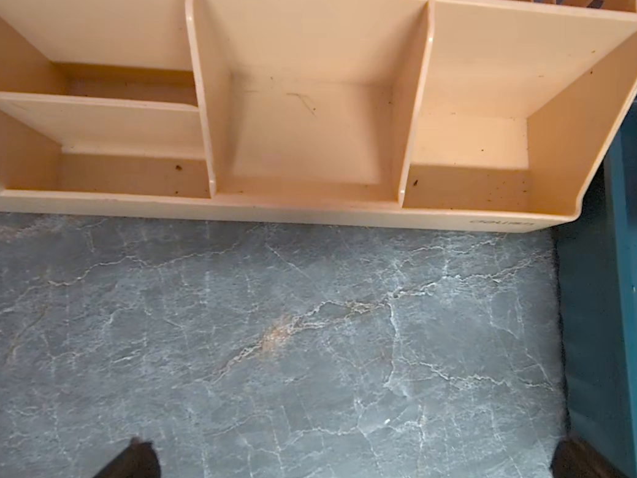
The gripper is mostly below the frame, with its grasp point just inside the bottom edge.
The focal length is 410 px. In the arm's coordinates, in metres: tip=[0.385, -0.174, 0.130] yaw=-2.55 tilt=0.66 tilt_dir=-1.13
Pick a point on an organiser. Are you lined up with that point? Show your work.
Organiser: at (296, 77)
Where the gripper would land if it went straight down: (329, 376)
Error right in the picture ≈ -0.018 m
Error up in the picture ≈ 0.131 m
Picture right, in the arm's axes = (cos(yaw), sin(yaw)) = (cos(-2.55), sin(-2.55)) = (-0.830, -0.558)
Picture up, in the arm's axes = (-sin(yaw), cos(yaw)) = (0.558, -0.830)
Move = error right * picture right + error up * picture up = -0.018 * (-0.830, -0.558) + 0.131 * (0.558, -0.830) = (0.088, -0.099) m
New position = tip + move = (0.385, -0.174) + (0.088, -0.099) = (0.473, -0.273) m
Length of the move = sqrt(0.088^2 + (-0.099)^2) = 0.132 m
Lined up (within 0.02 m)? 0.132 >= 0.02, so no
